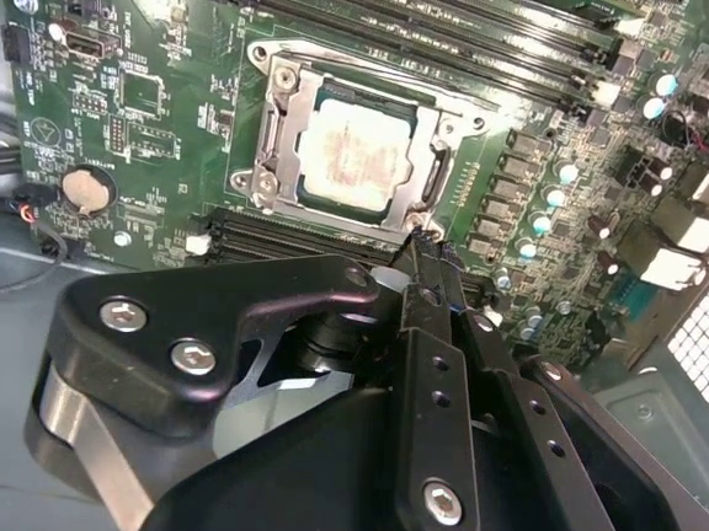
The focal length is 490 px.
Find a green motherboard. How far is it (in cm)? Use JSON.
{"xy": [152, 96], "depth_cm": 20.2}
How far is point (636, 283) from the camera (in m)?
0.245
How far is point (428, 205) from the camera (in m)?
0.226
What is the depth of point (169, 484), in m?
0.062
